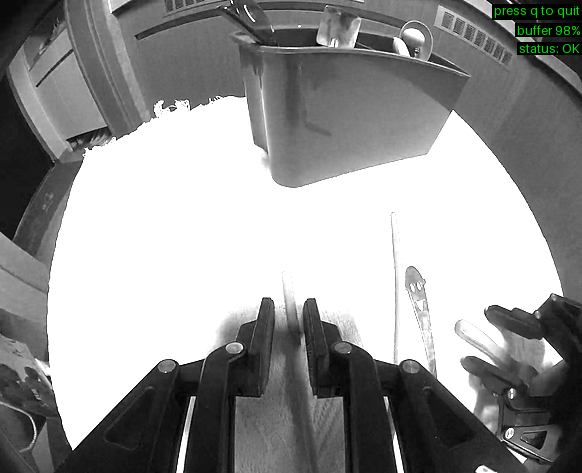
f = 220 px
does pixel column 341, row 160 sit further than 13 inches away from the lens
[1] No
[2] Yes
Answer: 1
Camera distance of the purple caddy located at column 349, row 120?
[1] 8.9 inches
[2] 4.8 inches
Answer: 2
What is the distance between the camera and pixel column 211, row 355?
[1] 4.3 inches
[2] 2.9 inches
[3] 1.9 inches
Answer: 2
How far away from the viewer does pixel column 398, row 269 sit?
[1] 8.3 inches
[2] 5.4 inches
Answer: 2
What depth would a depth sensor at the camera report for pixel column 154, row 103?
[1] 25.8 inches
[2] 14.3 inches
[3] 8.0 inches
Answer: 1
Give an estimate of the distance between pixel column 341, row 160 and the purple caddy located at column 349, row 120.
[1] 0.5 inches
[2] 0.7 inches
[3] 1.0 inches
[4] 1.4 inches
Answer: 4
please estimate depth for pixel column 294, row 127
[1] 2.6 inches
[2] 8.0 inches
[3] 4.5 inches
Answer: 3
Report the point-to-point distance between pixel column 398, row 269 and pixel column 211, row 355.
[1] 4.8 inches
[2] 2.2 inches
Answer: 1
